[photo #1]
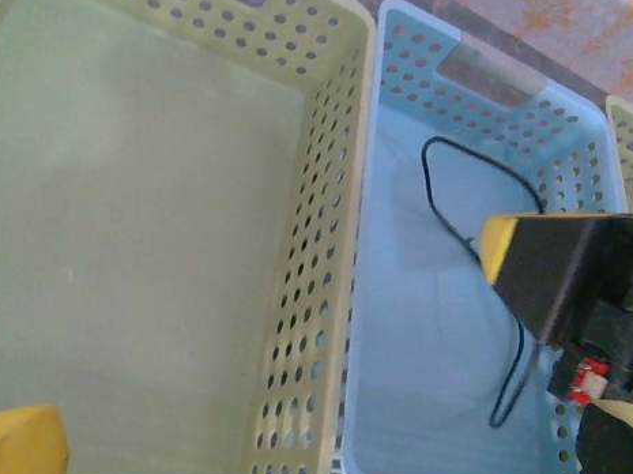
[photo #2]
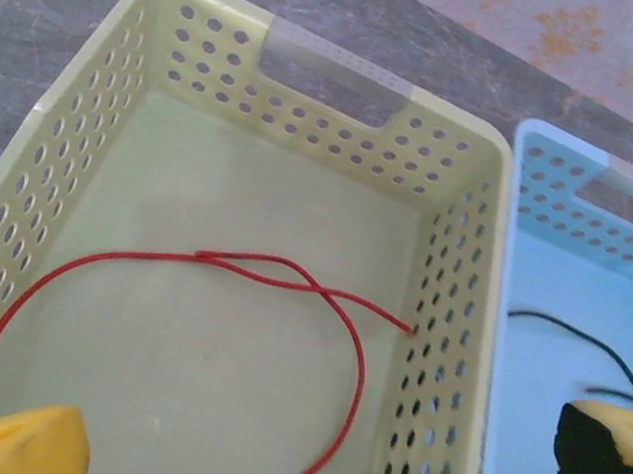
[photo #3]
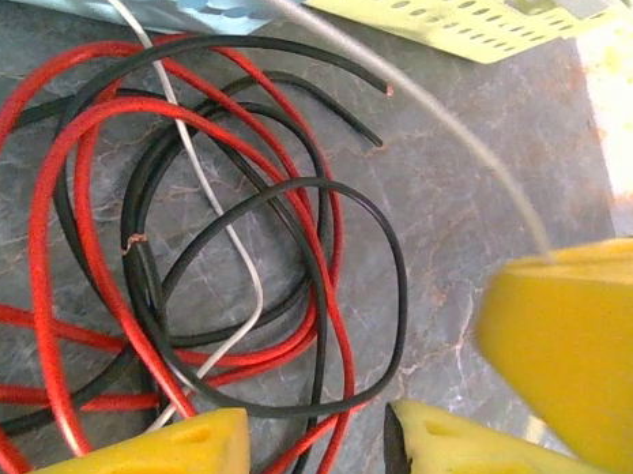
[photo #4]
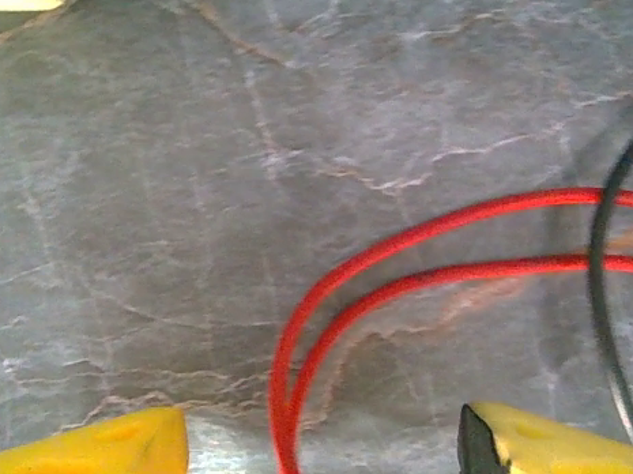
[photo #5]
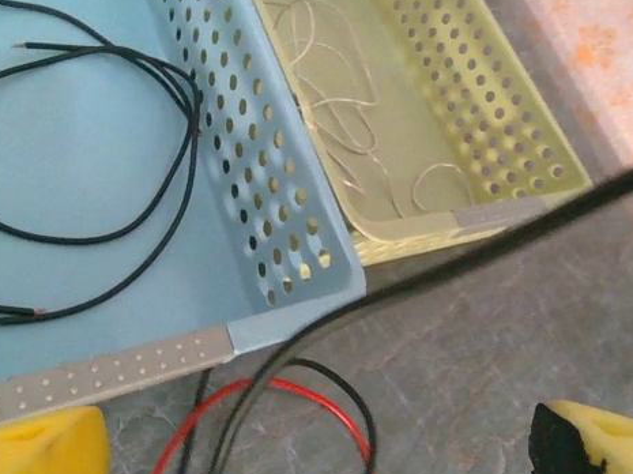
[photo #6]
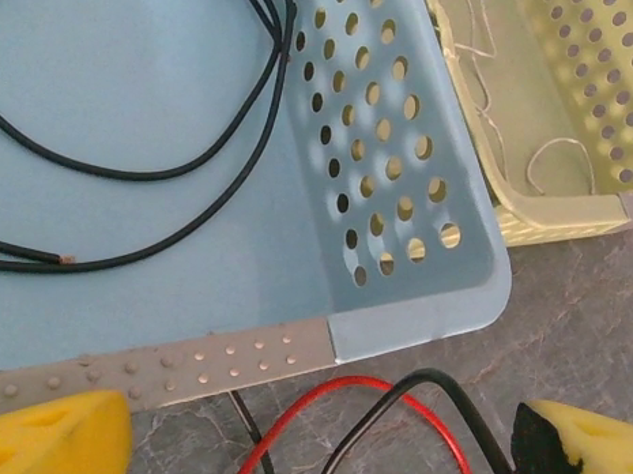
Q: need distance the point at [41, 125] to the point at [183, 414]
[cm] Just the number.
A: 10.9
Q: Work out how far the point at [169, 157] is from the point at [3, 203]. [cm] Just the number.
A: 5.8
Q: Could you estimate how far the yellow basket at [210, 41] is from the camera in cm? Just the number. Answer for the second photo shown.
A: 27.8
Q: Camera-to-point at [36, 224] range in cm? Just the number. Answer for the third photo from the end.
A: 11.0
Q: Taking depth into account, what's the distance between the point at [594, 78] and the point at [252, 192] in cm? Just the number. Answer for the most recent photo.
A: 24.8
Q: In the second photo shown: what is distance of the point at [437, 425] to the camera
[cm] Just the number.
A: 23.8
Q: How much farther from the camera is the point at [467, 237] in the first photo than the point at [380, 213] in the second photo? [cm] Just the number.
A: 6.9
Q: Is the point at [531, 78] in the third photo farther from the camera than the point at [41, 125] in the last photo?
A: yes
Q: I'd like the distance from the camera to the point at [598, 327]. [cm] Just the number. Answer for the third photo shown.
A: 7.9
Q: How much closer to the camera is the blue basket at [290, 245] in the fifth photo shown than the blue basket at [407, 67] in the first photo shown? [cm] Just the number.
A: 14.0
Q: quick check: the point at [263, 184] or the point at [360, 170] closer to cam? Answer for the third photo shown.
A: point at [263, 184]
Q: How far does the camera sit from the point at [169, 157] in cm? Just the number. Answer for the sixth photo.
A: 20.0
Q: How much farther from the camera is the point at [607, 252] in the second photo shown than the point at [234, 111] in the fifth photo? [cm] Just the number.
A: 10.9
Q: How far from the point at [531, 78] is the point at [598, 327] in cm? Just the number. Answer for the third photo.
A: 37.6
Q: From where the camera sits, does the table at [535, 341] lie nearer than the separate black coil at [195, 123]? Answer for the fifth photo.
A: no
